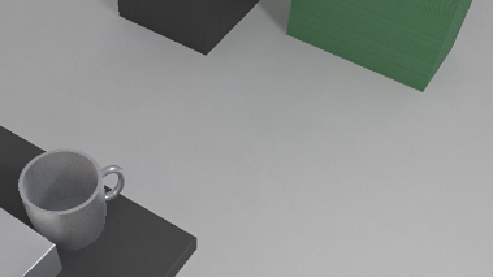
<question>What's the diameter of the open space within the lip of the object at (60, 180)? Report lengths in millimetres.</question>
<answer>88</answer>
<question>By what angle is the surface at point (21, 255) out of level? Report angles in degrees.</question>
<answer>0</answer>
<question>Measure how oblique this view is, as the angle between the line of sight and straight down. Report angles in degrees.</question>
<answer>42</answer>
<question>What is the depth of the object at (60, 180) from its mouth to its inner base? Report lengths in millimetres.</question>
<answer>83</answer>
